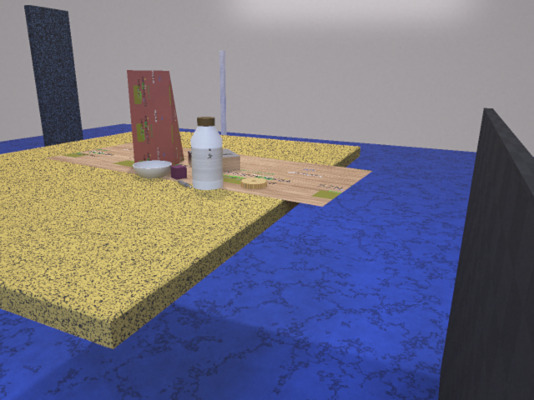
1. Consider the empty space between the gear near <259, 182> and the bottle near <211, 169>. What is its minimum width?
3.1 cm
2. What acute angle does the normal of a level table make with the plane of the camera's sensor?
17 deg
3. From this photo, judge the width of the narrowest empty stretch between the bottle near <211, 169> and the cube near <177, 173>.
4.4 cm
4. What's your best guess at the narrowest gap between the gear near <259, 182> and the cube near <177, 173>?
11.4 cm
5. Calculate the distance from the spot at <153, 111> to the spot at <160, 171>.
16.2 cm
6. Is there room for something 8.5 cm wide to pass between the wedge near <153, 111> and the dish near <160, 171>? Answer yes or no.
No
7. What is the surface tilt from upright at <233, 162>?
0 deg
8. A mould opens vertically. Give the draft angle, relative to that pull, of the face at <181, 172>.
0 deg
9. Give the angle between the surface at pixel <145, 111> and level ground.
90 deg
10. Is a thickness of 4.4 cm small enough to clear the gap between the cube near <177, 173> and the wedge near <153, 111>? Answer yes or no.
Yes
